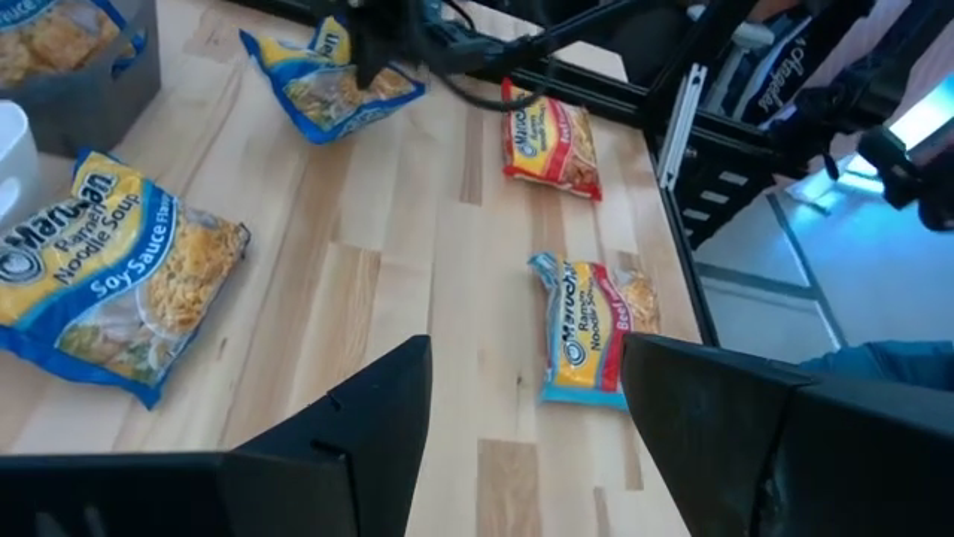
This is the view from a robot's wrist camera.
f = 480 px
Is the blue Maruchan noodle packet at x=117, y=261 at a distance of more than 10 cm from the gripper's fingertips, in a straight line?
Yes

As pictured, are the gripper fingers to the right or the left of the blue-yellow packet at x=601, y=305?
Left

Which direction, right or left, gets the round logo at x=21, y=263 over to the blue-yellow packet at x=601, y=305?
Right

